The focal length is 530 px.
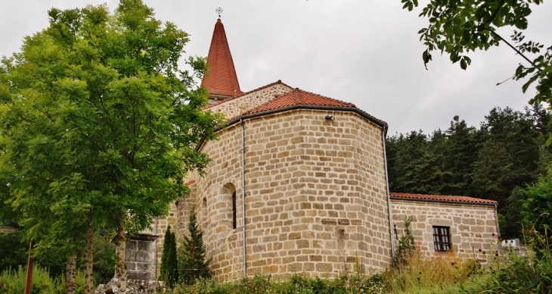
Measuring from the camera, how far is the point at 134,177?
42.4ft

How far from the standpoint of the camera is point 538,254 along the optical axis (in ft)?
29.6

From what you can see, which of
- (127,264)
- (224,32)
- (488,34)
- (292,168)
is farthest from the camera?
(224,32)

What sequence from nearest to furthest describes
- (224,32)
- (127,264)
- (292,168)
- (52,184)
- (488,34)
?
(488,34)
(52,184)
(127,264)
(292,168)
(224,32)

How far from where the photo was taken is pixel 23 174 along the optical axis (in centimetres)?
1291

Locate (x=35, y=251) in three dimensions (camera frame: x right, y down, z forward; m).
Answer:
(-6.28, 2.74, 13.76)

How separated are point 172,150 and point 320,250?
214 inches

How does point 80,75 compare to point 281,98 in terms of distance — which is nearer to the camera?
point 80,75

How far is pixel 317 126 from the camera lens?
674 inches

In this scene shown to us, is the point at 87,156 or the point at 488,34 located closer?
the point at 488,34

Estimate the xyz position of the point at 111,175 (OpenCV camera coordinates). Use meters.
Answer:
(-4.09, 0.71, 13.08)

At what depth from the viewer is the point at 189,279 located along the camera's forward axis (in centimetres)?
1695

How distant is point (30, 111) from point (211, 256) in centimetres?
770

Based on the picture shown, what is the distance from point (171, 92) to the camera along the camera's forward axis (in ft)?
47.0

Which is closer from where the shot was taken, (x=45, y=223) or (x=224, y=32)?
(x=45, y=223)

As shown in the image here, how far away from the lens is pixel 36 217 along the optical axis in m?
13.7

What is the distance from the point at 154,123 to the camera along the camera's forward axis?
1228 centimetres

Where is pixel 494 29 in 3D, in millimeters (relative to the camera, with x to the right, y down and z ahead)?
(2122, -1137, 5113)

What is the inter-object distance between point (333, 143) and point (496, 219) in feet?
25.7

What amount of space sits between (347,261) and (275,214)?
2.61 m

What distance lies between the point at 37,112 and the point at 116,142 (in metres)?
2.27

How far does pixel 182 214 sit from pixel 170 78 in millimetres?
8471

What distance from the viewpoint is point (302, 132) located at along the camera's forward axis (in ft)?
55.6
